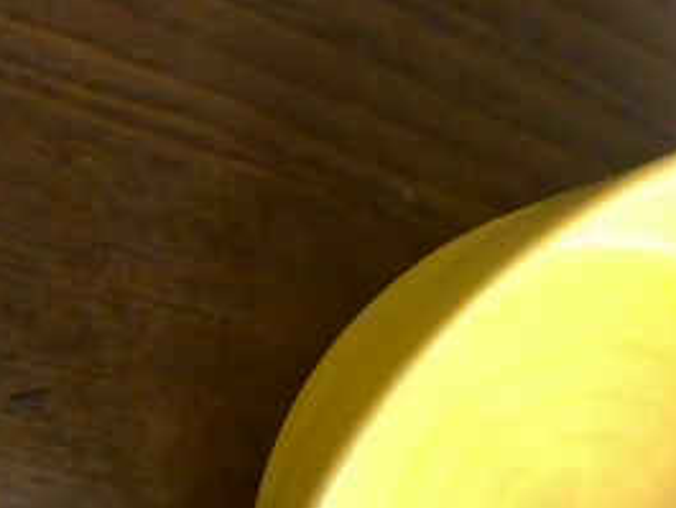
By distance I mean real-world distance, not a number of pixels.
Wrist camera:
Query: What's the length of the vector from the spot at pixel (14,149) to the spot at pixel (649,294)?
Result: 90 mm or so.
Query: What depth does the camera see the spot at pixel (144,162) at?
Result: Approximately 102 mm.
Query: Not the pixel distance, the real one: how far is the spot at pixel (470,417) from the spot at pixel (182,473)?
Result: About 41 mm apart.
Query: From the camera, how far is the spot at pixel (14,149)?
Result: Close to 96 mm.
